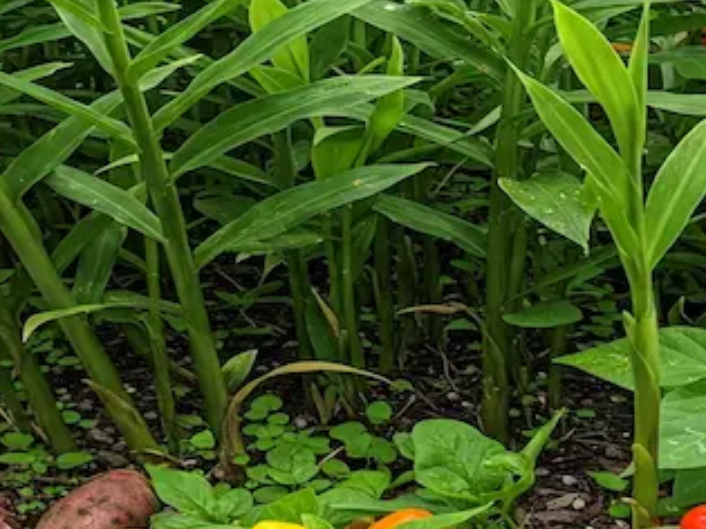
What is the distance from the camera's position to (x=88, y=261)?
51.9 inches

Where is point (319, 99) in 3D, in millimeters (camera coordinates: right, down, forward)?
(-29, -143, 1145)

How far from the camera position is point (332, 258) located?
1.39m

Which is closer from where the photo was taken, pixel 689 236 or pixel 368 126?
pixel 368 126

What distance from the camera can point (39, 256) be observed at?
1.23 meters

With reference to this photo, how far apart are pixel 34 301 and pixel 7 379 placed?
16cm

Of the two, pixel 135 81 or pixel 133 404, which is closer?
pixel 135 81

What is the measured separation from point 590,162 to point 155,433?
720 mm

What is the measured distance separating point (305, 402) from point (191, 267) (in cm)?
35

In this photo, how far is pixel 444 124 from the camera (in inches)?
56.3

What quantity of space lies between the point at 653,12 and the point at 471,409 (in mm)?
486

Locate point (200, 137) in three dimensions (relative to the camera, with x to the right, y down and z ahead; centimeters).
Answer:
(-13, -11, 117)

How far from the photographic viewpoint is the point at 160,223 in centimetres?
119

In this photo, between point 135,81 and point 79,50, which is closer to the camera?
point 135,81

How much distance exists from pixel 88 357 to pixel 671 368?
58 cm

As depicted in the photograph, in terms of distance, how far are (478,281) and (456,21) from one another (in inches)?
19.9

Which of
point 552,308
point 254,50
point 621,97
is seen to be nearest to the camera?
point 621,97

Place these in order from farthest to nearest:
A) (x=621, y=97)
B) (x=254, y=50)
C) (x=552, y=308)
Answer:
1. (x=552, y=308)
2. (x=254, y=50)
3. (x=621, y=97)

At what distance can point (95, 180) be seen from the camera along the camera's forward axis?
47.1 inches

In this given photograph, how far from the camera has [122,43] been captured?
3.38 ft

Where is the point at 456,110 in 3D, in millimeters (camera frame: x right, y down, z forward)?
(129, -192, 1646)

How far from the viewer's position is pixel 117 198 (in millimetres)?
1184

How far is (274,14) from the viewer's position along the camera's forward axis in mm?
1170
